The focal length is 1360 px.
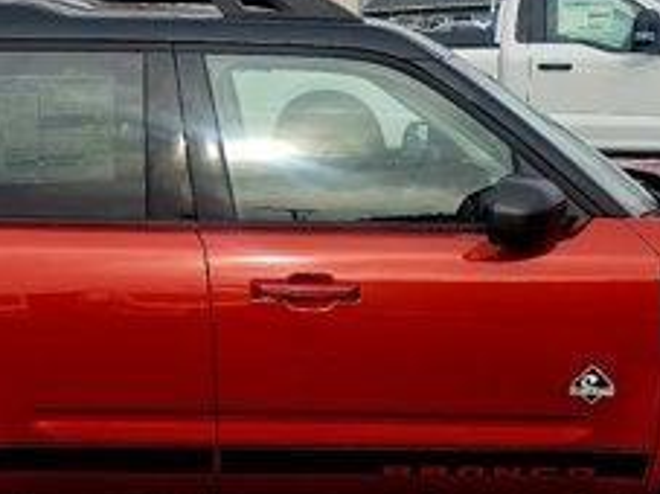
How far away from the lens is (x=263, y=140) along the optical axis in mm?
3341

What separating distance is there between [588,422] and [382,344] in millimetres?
529

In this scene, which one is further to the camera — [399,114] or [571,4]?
[571,4]

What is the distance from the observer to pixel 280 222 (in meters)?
3.26

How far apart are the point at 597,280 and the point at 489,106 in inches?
20.8

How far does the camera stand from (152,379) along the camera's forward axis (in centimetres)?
317

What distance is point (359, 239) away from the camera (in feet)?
10.6

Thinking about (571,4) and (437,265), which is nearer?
(437,265)

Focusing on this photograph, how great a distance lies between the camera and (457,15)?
17.7m

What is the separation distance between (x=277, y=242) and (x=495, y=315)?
0.54 m

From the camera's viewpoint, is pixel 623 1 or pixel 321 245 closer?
pixel 321 245

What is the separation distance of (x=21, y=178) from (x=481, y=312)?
3.78ft

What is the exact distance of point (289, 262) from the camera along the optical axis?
3171mm

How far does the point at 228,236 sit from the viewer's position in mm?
3208

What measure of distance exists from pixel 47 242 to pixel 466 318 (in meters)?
1.00

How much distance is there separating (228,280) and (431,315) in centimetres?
48

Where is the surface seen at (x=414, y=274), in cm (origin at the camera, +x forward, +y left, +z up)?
(317, -20, -6)

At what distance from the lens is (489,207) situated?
3164 mm

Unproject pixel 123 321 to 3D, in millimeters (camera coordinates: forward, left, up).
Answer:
(3139, 481, -173)

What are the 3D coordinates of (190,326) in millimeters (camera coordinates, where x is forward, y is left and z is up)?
(3152, 326, -187)

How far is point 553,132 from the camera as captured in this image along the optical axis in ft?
11.7
